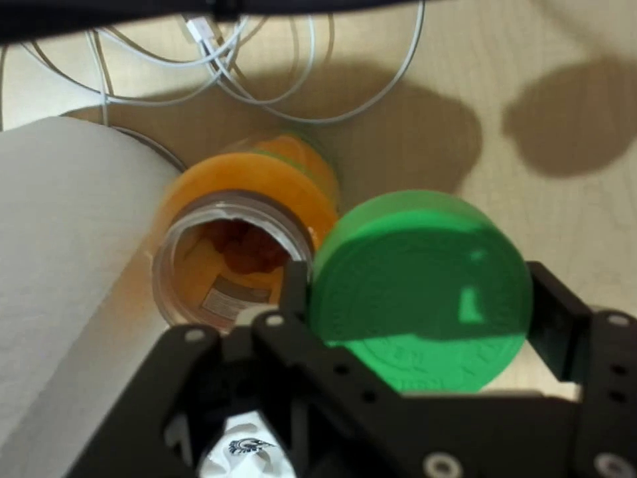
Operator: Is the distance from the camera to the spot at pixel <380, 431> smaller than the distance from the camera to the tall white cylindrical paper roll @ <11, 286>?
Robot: yes
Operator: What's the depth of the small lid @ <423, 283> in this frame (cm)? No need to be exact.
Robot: 15
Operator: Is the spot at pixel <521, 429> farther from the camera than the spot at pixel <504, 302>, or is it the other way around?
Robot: spot at pixel <504, 302>
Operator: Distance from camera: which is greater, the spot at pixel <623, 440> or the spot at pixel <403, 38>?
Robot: spot at pixel <403, 38>
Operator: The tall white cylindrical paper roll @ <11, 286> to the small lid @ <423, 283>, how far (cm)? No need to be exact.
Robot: 14
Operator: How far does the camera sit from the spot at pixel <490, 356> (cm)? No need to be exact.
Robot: 15
